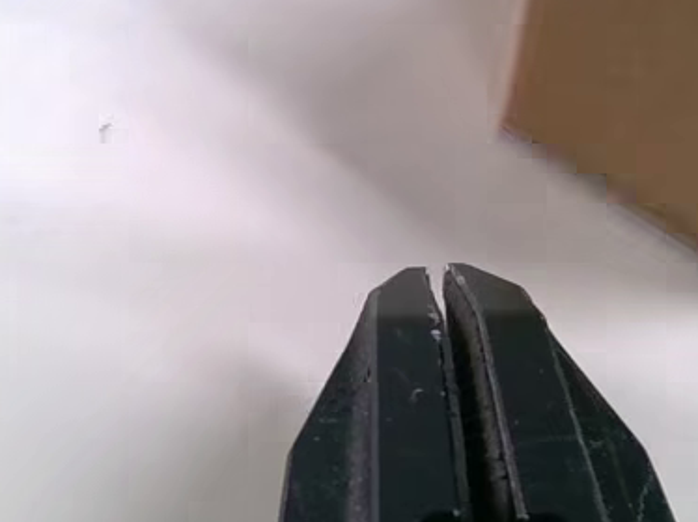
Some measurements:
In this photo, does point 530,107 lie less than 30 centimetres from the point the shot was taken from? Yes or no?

yes

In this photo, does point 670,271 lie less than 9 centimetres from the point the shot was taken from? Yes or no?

no

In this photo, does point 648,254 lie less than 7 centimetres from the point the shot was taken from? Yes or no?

no

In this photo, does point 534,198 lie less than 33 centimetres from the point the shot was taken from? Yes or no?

yes

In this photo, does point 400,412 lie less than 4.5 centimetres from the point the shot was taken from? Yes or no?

no

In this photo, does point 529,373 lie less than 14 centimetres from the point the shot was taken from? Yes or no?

yes

